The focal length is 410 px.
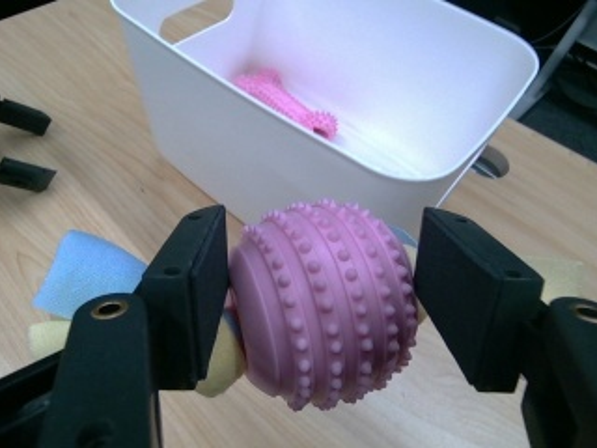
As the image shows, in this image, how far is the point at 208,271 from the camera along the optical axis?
84 mm

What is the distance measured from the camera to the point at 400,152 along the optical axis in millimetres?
390

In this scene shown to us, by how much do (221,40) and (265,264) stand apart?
339 mm

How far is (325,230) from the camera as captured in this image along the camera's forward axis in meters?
0.101

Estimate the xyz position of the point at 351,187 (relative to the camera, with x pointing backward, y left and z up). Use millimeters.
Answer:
(-211, -27, 19)

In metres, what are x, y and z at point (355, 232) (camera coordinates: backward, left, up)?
(-0.103, -0.014, -0.002)

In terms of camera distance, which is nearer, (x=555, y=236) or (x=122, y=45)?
(x=555, y=236)

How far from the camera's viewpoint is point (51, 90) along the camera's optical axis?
42.1 centimetres

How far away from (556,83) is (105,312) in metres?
2.038

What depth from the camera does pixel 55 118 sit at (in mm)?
399

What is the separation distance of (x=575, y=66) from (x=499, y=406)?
1.986m

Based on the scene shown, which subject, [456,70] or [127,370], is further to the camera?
[456,70]

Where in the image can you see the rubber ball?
[321,305]

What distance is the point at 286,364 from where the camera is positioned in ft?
0.305

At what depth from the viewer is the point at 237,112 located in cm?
23.2

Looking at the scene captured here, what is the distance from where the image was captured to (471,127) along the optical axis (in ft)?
1.079

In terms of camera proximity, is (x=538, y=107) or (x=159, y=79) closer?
(x=159, y=79)

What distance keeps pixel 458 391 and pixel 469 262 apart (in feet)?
0.801
